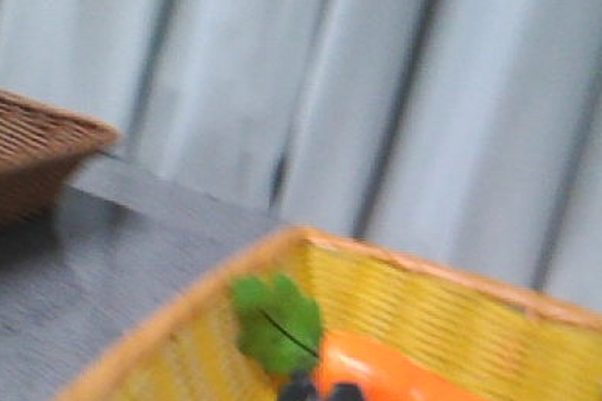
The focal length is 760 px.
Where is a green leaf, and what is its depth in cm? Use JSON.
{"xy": [279, 316], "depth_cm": 38.1}
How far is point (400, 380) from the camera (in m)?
0.365
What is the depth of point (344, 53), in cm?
63.5
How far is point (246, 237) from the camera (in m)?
0.619
